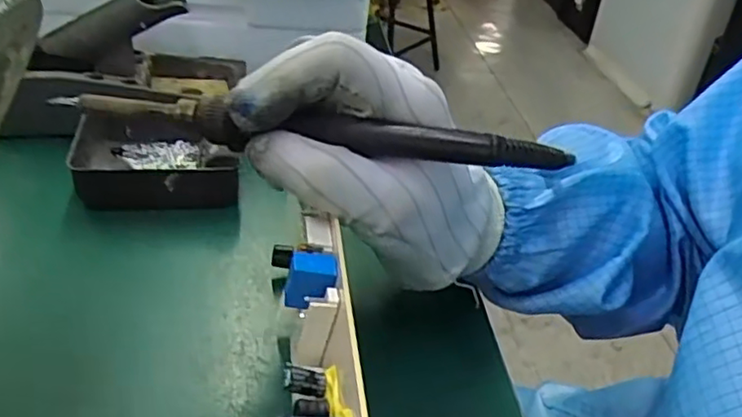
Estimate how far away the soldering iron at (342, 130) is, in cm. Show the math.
Edge pixels: (49, 104), (577, 160)
Real size across the line of sight ≈ 20.4 cm
Size in the image = √((577 − 49)² + (160 − 104)²) = 531 px
Focal length ≈ 650 px
Depth = focal length × real size ÷ size in the image = 650 × 20.4 ÷ 531 = 25.0 cm
